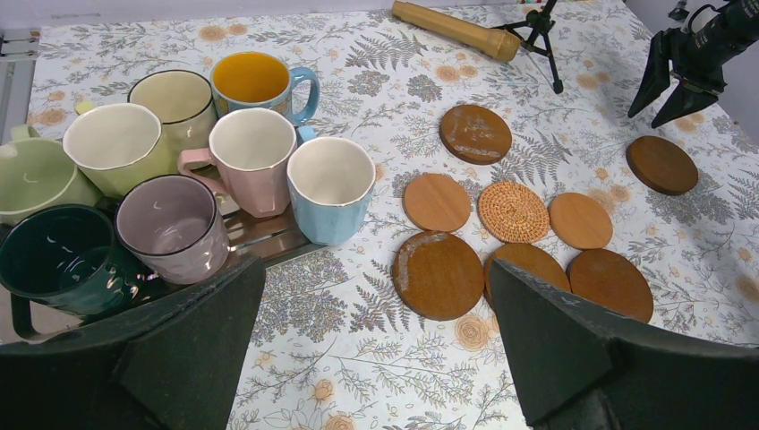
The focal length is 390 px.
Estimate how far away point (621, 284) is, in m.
0.478
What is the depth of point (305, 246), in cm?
45.0
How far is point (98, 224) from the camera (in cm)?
35.7
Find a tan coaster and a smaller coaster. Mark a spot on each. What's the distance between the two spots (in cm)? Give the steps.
Tan coaster: pixel (512, 210), depth ≈ 51.7 cm
Smaller coaster: pixel (475, 133), depth ≈ 56.9 cm
Offset across the image ≈ 12.1 cm
Depth offset = 56.9 - 51.7 = 5.2 cm
Total distance = √(offset across the image² + depth offset²) = √(12.1² + 5.2²) = 13.2 cm
